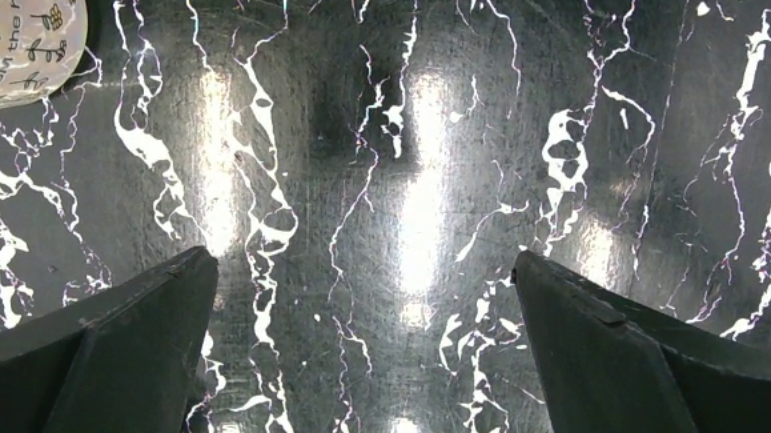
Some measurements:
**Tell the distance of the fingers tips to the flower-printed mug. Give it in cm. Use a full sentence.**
The straight-line distance between the gripper tips and the flower-printed mug is 15.7 cm.

